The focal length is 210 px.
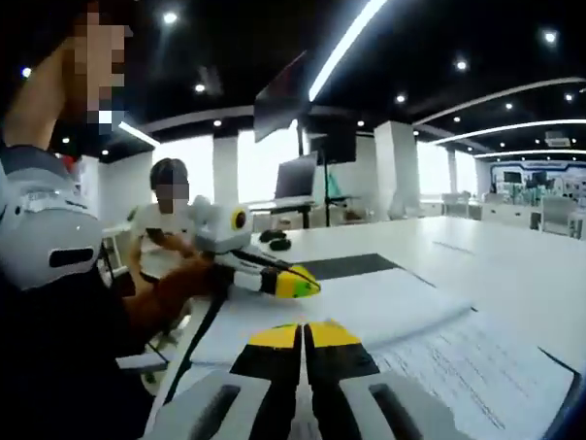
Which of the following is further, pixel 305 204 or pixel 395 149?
pixel 395 149

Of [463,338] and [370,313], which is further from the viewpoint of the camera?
[370,313]

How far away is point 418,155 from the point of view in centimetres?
453.7

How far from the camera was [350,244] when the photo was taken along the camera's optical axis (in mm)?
572

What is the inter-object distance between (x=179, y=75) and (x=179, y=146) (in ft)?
7.63

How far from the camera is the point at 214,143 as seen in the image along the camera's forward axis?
4.44 metres

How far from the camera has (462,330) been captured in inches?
5.20

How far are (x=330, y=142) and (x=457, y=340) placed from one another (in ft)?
7.17

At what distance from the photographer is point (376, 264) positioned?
381 mm

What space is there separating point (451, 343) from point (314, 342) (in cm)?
15.3

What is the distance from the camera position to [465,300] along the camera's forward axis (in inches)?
7.06

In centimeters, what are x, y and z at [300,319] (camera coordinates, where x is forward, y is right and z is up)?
(21.7, 0.7, -11.4)

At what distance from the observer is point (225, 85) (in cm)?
283.3

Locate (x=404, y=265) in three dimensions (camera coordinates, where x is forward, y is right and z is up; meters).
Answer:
(0.350, 0.215, -0.088)

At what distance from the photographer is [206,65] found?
218.3 cm

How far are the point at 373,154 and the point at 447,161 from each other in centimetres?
245.0

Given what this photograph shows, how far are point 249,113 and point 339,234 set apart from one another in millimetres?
3870

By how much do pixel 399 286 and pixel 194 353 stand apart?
0.930ft

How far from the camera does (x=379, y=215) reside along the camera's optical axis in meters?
4.67

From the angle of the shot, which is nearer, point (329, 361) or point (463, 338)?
point (329, 361)

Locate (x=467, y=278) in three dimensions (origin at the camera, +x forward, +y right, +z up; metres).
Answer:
(0.239, 0.288, -0.095)

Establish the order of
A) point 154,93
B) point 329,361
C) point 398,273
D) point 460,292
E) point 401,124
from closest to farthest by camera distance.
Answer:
1. point 329,361
2. point 460,292
3. point 398,273
4. point 154,93
5. point 401,124

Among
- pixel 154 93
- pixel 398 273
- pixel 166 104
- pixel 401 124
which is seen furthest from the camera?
pixel 401 124
